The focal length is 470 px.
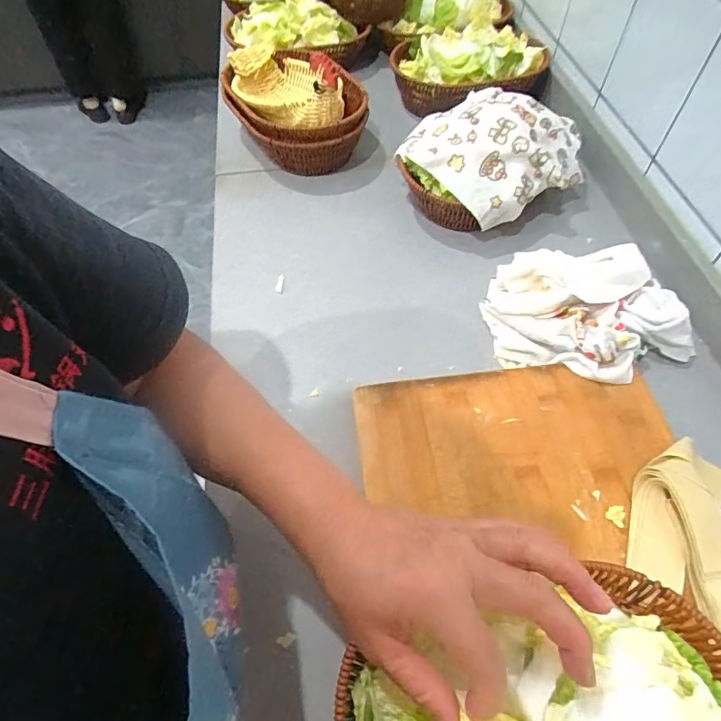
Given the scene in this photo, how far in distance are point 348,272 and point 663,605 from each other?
431mm

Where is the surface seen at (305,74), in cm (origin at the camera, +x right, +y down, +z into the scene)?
(-8.1, -42.4, 69.8)

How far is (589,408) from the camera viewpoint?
0.434 metres

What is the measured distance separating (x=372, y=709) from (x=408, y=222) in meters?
0.511

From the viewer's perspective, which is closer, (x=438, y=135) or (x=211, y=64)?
(x=438, y=135)

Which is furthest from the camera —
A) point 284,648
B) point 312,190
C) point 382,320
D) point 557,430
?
point 312,190

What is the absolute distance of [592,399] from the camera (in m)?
0.439

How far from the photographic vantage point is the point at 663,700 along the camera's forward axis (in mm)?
240

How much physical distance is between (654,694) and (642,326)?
0.327 m

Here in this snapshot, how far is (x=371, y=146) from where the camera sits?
27.83 inches

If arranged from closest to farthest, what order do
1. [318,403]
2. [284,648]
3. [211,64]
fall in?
[284,648] < [318,403] < [211,64]

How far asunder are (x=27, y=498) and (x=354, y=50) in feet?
2.715

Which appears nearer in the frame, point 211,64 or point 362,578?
point 362,578

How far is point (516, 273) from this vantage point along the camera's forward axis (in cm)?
51.5

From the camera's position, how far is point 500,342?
0.491 m

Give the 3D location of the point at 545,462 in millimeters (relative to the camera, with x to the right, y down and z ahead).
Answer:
(160, 88, 408)

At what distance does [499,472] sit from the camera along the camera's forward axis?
1.321ft

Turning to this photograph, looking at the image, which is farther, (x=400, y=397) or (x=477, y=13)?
(x=477, y=13)

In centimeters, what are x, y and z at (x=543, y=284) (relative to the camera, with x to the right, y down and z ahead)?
(19.1, -8.0, 49.3)

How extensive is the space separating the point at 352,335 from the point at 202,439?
0.851ft

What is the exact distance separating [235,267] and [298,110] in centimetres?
22.1

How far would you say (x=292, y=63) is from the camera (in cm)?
70.1

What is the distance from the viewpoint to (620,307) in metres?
0.478
